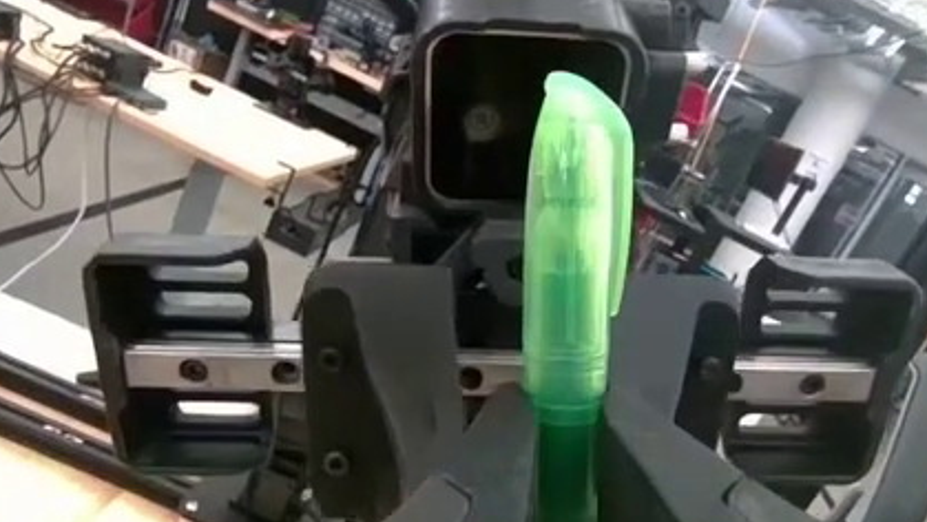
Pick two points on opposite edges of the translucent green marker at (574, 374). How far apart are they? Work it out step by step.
Real span ~ 1.1 cm
Opposite edges: (524, 370), (608, 377)
Apparent span = sqrt((608 - 524)**2 + (377 - 370)**2) = 84 px
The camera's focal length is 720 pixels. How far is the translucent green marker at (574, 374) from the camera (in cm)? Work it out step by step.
Distance = focal length * real span / apparent span = 720 * 1.1 / 84 = 9.4 cm
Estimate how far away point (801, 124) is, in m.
4.60
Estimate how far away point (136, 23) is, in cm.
434.6
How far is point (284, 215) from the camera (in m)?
1.93
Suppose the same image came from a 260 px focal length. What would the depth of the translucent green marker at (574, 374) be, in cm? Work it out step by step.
Distance = focal length * real span / apparent span = 260 * 1.1 / 84 = 3.4 cm
